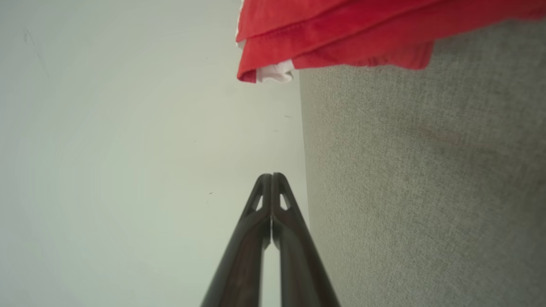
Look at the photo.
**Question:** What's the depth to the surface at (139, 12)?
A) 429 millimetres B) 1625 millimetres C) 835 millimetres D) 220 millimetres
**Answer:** A) 429 millimetres

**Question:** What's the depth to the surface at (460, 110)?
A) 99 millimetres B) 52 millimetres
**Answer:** A) 99 millimetres

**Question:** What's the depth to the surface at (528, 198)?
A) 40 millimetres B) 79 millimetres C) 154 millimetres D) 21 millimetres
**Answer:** B) 79 millimetres

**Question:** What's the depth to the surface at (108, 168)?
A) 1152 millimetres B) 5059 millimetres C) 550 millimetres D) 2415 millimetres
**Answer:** C) 550 millimetres

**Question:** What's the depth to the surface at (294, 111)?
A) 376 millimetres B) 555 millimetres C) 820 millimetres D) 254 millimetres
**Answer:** B) 555 millimetres

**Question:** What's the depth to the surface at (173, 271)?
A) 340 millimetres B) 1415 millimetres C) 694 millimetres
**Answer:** C) 694 millimetres

